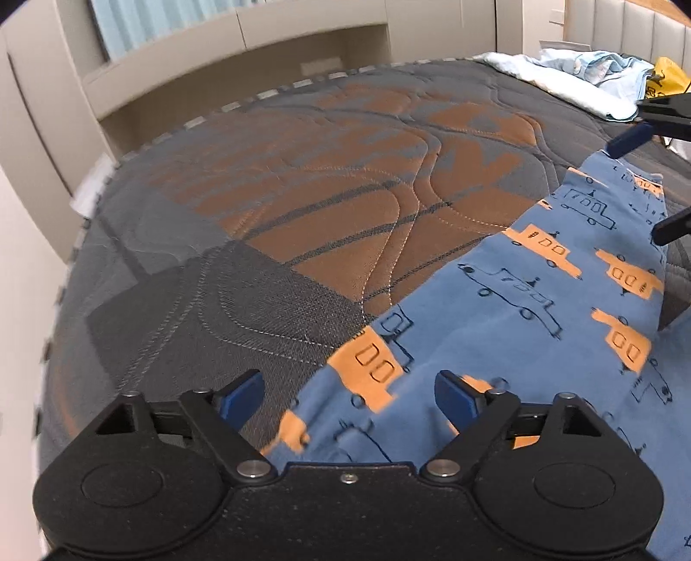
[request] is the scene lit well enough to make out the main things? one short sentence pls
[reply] yes, the light is fairly even and bright enough to see everything clearly.
[request] How much extra distance from the camera does point column 226, row 149 have compared with the pants seen at column 518, row 303? Tell me briefly.
[reply] Point column 226, row 149 is farther by 11.3 inches.
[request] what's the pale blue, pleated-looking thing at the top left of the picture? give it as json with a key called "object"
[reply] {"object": "curtain"}
[request] distance between point column 201, row 542 and the pants seen at column 518, row 303? Tell me briefly.
[reply] Roughly 9.3 inches in a straight line.
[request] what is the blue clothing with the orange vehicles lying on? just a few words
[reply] a dark grey and brown quilted bed cover
[request] How far does point column 201, row 542 lie from the point of view of this shot? Tell me briefly.
[reply] It's about 1.5 inches away.
[request] Which sits closer to the camera, point column 267, row 433 or point column 101, row 392, in this frame? Tell me briefly.
[reply] Point column 267, row 433 is the nearer one.
